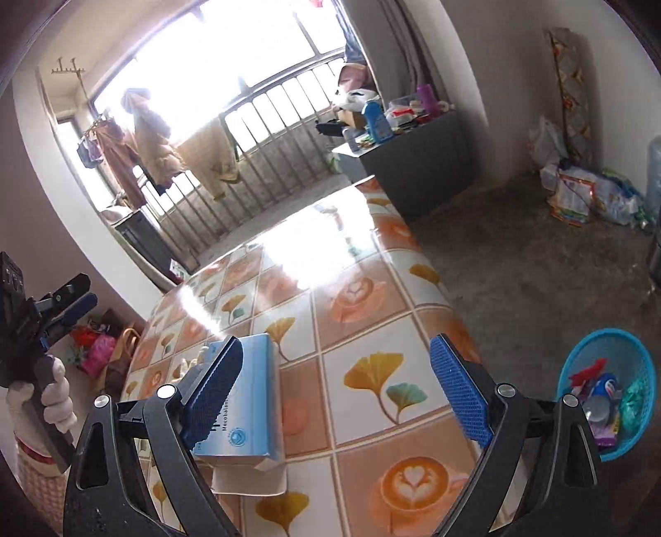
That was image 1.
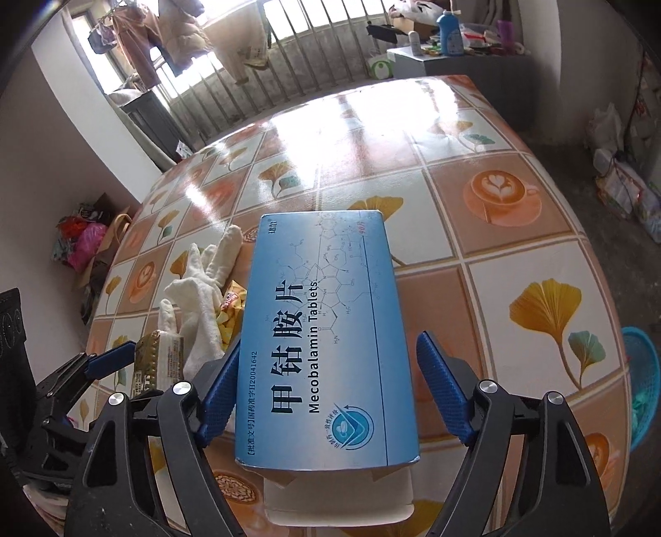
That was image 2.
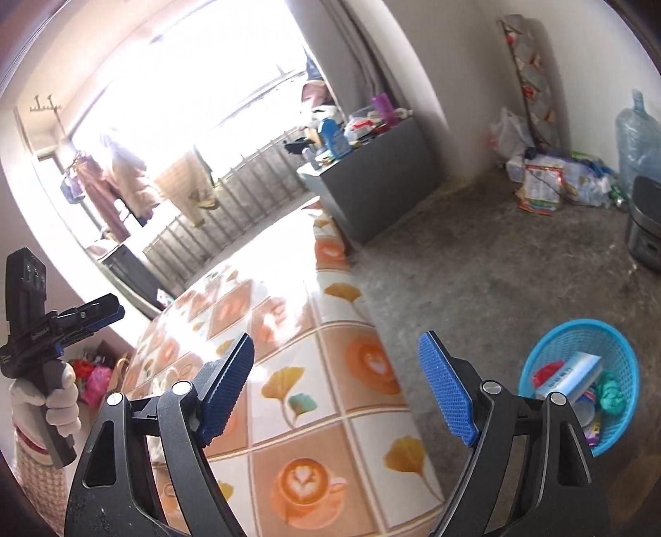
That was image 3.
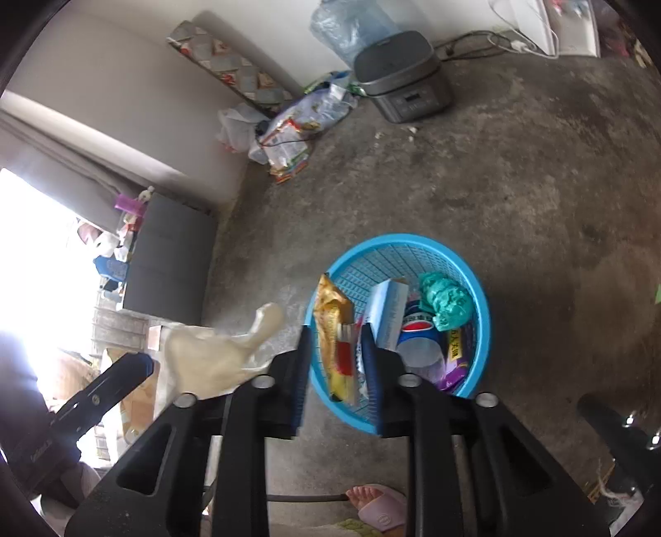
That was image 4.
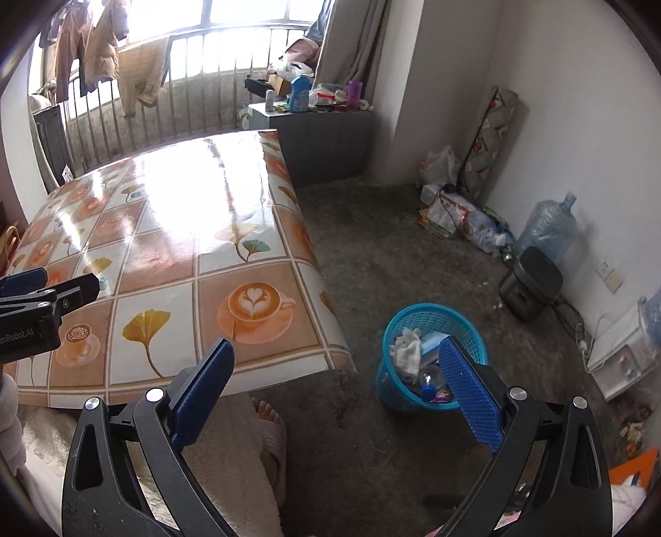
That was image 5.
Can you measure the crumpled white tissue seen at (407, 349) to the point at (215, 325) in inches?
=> ~16.6 inches
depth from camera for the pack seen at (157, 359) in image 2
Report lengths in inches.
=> ~5.2 inches
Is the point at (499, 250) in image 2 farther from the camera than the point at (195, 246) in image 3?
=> Nope
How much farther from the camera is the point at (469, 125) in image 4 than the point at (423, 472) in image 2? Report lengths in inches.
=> 16.6 inches
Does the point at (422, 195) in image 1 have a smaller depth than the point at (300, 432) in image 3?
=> Nope
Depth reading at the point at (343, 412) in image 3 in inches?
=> ~7.0 inches
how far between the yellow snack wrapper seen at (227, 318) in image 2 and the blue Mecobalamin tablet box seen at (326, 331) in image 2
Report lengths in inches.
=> ~3.0 inches
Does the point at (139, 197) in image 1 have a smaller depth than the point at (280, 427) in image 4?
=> Nope
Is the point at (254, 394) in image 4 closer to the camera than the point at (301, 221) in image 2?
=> Yep
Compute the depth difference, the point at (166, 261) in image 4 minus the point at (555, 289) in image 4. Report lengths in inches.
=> ~24.6 inches
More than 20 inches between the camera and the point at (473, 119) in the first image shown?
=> Yep
